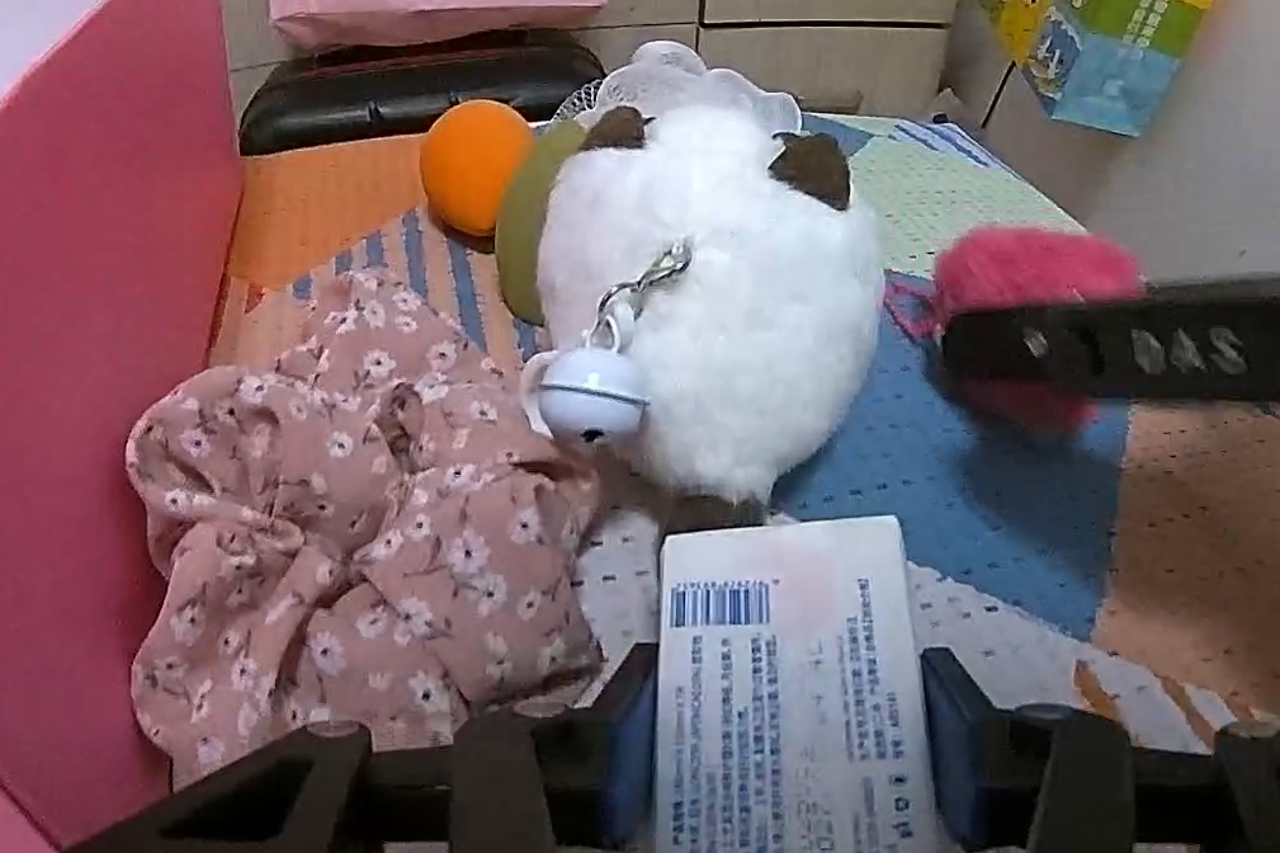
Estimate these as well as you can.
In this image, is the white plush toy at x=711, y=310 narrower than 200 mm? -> Yes
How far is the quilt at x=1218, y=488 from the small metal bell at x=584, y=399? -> 170 mm
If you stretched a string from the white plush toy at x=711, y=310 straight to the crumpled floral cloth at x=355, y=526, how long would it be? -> 75 mm
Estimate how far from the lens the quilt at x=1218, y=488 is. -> 237 mm
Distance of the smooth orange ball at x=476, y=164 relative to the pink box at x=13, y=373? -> 194 mm
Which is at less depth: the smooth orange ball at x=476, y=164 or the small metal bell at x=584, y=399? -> The small metal bell
